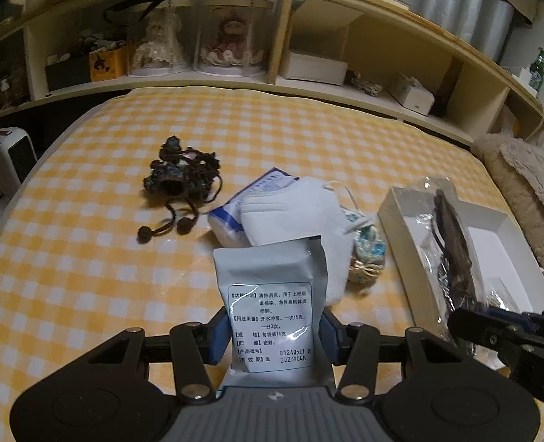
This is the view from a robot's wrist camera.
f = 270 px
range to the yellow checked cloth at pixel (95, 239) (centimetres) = 26.0
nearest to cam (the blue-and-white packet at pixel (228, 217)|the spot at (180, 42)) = blue-and-white packet at pixel (228, 217)
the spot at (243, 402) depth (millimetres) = 52
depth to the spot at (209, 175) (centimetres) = 31.7
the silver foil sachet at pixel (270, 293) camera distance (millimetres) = 139
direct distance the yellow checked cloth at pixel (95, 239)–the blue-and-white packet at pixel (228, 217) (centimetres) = 16.0
